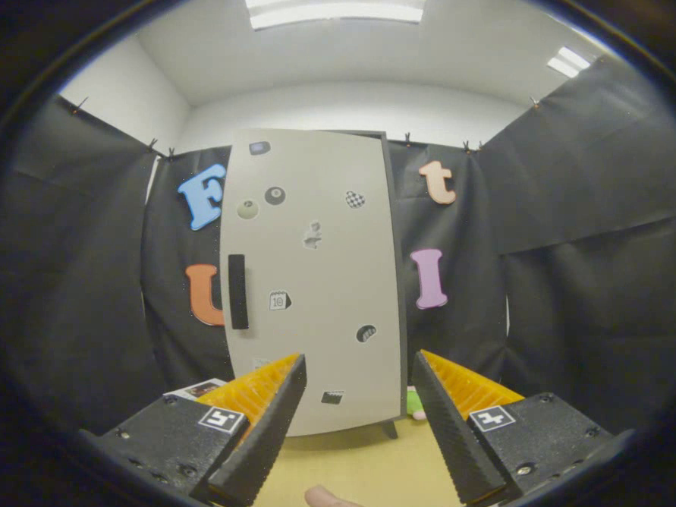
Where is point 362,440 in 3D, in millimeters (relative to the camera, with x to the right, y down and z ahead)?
(55, 593, 475)

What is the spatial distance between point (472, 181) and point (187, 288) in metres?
1.518

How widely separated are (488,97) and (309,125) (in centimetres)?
155.0

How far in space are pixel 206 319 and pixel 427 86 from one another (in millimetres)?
2216

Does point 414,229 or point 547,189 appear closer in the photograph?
point 547,189

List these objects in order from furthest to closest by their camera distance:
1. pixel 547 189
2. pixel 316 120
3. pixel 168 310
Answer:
pixel 316 120, pixel 168 310, pixel 547 189

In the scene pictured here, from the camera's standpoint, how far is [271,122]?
1.282 m

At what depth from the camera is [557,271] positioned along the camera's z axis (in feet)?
2.175

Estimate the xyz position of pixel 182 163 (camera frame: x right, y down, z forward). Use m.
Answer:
(-0.869, -0.571, 1.056)

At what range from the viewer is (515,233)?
35.22 inches

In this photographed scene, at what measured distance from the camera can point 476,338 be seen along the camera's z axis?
37.18 inches

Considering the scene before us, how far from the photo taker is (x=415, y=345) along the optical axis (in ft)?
3.204

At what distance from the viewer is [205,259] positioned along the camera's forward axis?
980 millimetres

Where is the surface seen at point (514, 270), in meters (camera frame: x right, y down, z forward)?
(0.816, 0.087, 0.920)

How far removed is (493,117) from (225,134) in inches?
74.56

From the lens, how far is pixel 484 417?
5.7 cm

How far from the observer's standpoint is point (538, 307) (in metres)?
0.754

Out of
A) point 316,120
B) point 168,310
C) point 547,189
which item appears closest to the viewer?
point 547,189

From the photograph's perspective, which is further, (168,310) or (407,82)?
(407,82)

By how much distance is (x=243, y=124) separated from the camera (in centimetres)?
128.7

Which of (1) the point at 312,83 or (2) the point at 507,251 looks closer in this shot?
(2) the point at 507,251

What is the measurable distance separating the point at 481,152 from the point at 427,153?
0.319 m

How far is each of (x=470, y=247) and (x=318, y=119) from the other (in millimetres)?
1201
